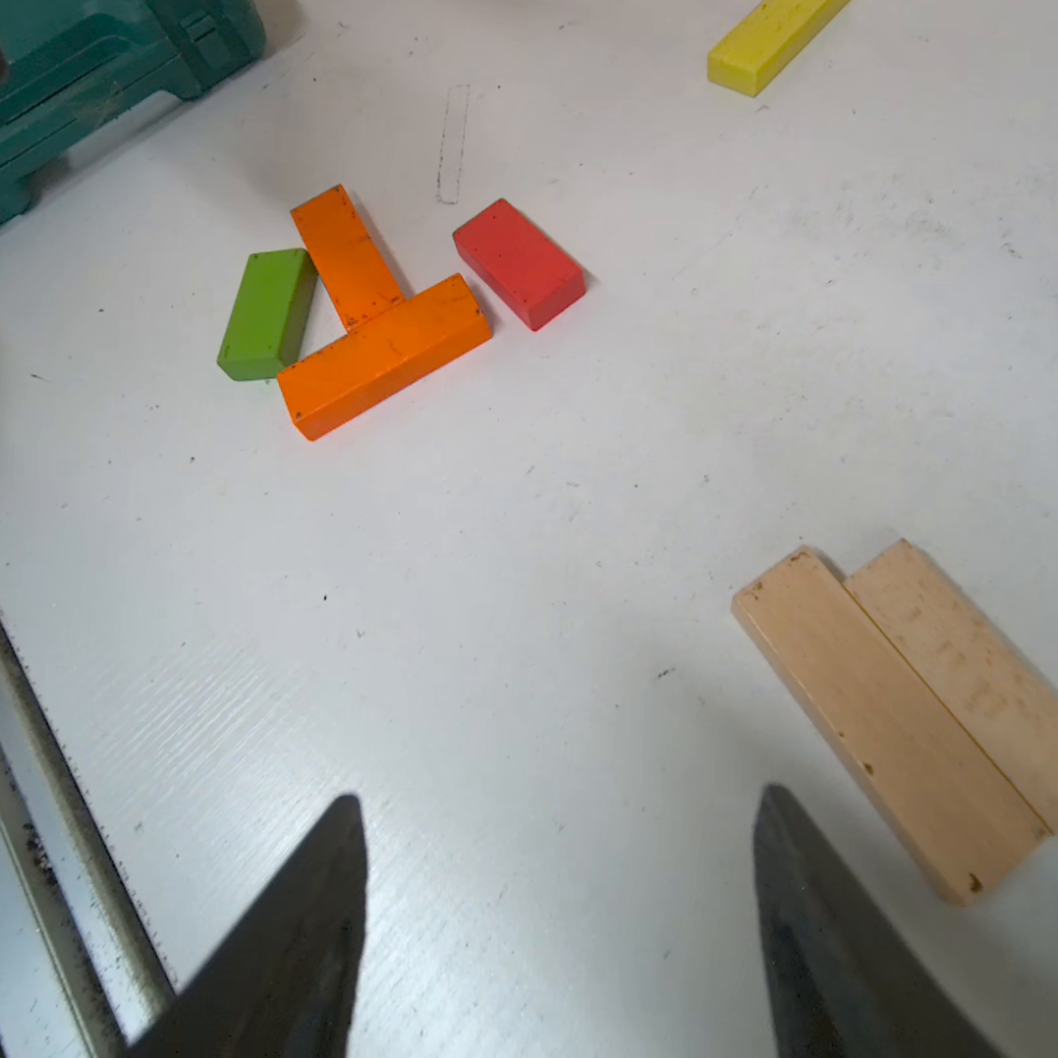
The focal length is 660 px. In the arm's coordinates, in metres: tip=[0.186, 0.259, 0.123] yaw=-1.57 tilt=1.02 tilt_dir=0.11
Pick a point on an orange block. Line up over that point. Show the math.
Orange block: pixel (419, 335)
Spot straight below the gripper: (612, 861)
Gap right in the picture: about -0.070 m
Gap up in the picture: about 0.179 m
Picture right, in the arm's axes = (cos(yaw), sin(yaw)) = (cos(-1.57), sin(-1.57)) = (0.001, -1.000)
Picture up, in the arm's axes = (-sin(yaw), cos(yaw)) = (1.000, 0.001)
Move = gap right * picture right + gap up * picture up = -0.070 * (0.001, -1.000) + 0.179 * (1.000, 0.001) = (0.179, 0.070) m
New position = tip + move = (0.186, 0.259) + (0.179, 0.070) = (0.365, 0.329) m
Distance to move = sqrt(0.179^2 + 0.070^2) = 0.192 m
Lined up to begin with (within 0.02 m)? 0.192 >= 0.02, so no
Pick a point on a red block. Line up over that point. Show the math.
Red block: pixel (518, 261)
Spot straight below the gripper: (612, 861)
Gap right in the picture: about -0.028 m
Gap up in the picture: about 0.211 m
Picture right, in the arm's axes = (cos(yaw), sin(yaw)) = (cos(-1.57), sin(-1.57)) = (0.001, -1.000)
Picture up, in the arm's axes = (-sin(yaw), cos(yaw)) = (1.000, 0.001)
Move = gap right * picture right + gap up * picture up = -0.028 * (0.001, -1.000) + 0.211 * (1.000, 0.001) = (0.211, 0.028) m
New position = tip + move = (0.186, 0.259) + (0.211, 0.028) = (0.397, 0.287) m
Distance to move = sqrt(0.211^2 + 0.028^2) = 0.213 m
Lined up to begin with (within 0.02 m)? 0.213 >= 0.02, so no
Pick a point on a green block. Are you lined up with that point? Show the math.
Green block: pixel (262, 339)
Spot straight below the gripper: (612, 861)
Gap right in the picture: about -0.145 m
Gap up in the picture: about 0.187 m
Picture right, in the arm's axes = (cos(yaw), sin(yaw)) = (cos(-1.57), sin(-1.57)) = (0.001, -1.000)
Picture up, in the arm's axes = (-sin(yaw), cos(yaw)) = (1.000, 0.001)
Move = gap right * picture right + gap up * picture up = -0.145 * (0.001, -1.000) + 0.187 * (1.000, 0.001) = (0.187, 0.145) m
New position = tip + move = (0.186, 0.259) + (0.187, 0.145) = (0.373, 0.404) m
Distance to move = sqrt(0.187^2 + 0.145^2) = 0.237 m
Lined up (within 0.02 m)? 0.237 >= 0.02, so no
